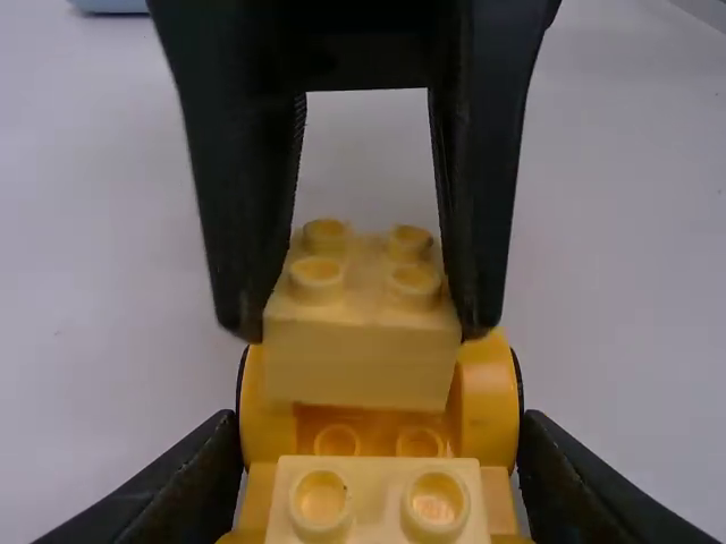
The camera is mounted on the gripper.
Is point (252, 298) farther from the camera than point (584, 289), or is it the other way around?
Between point (252, 298) and point (584, 289), the greater distance from the camera belongs to point (584, 289).
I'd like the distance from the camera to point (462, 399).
Relative to the camera, point (462, 399) sits at a depth of 8.4 cm.
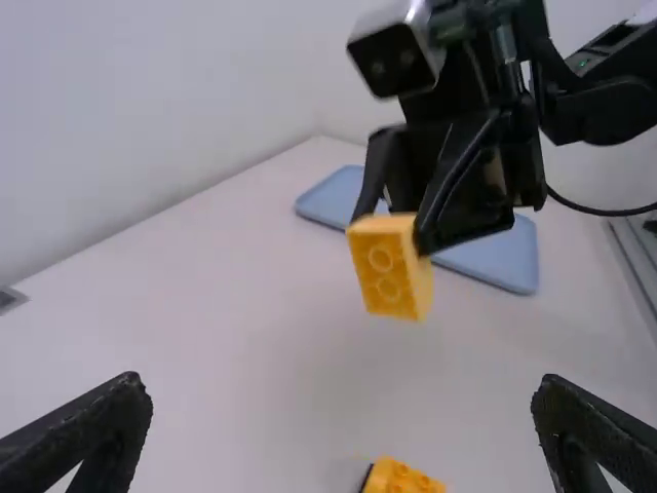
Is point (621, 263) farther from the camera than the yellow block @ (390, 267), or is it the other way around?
Between point (621, 263) and the yellow block @ (390, 267), the greater distance from the camera belongs to point (621, 263).
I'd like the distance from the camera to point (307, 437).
Relative to the camera, point (307, 437) sits at a depth of 31.4 cm.
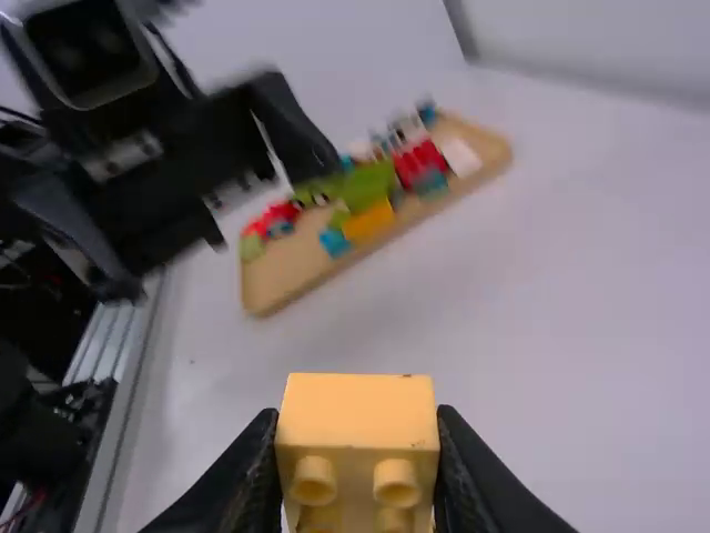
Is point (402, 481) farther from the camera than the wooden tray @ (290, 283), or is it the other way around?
Between point (402, 481) and the wooden tray @ (290, 283), the greater distance from the camera belongs to the wooden tray @ (290, 283).
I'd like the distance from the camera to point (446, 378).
Relative to the camera, point (446, 378) sits at a depth of 33.6 cm.
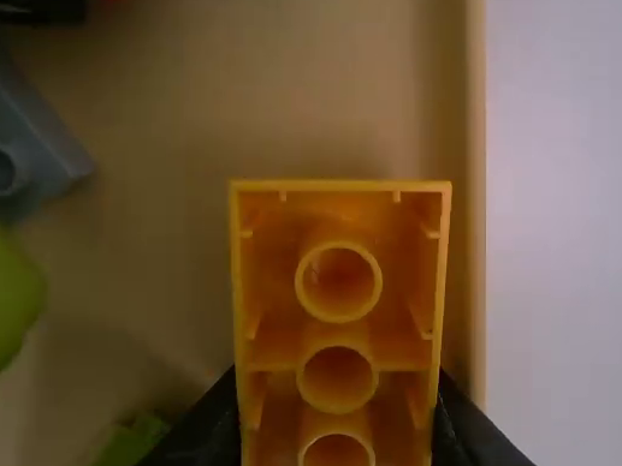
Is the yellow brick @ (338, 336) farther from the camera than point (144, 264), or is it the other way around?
Between the yellow brick @ (338, 336) and point (144, 264), the greater distance from the camera belongs to point (144, 264).
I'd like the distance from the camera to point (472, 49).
Relative to the camera, point (472, 49) sits at a depth of 8.7 cm.
